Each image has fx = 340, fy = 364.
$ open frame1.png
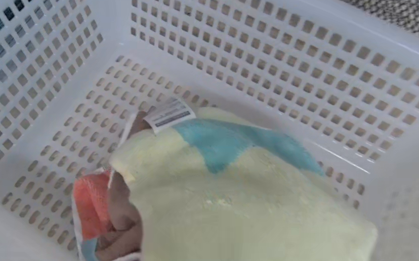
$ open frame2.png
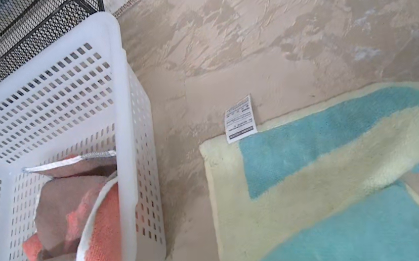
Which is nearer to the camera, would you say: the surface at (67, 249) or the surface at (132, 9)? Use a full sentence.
Of the two, the surface at (67, 249) and the surface at (132, 9), the one nearest the camera is the surface at (67, 249).
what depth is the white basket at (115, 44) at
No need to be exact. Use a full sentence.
Judging by eye, the white basket at (115, 44) is 315 mm from the camera.
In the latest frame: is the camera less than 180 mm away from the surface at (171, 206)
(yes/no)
No
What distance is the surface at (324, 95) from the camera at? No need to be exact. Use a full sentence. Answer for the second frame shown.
The surface at (324, 95) lies at roughly 317 mm from the camera.
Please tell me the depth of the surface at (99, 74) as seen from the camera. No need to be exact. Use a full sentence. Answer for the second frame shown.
The surface at (99, 74) lies at roughly 393 mm from the camera.
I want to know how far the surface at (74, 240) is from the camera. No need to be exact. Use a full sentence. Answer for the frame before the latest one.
The camera is separated from the surface at (74, 240) by 248 mm.
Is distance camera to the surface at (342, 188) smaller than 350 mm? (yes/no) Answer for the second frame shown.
Yes
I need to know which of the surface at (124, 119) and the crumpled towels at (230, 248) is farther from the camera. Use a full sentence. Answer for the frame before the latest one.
Of the surface at (124, 119) and the crumpled towels at (230, 248), the camera is farther from the surface at (124, 119).
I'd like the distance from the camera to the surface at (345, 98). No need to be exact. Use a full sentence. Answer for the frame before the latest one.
The distance between the lens and the surface at (345, 98) is 274 mm.
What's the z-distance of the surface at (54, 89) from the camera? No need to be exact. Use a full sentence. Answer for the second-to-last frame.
Along the camera's viewing axis, the surface at (54, 89) is 291 mm out.
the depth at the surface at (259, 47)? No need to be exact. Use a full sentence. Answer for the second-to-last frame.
In camera coordinates, the surface at (259, 47) has a depth of 283 mm.
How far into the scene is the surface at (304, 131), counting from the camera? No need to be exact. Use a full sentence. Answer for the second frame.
The distance between the lens and the surface at (304, 131) is 312 mm.
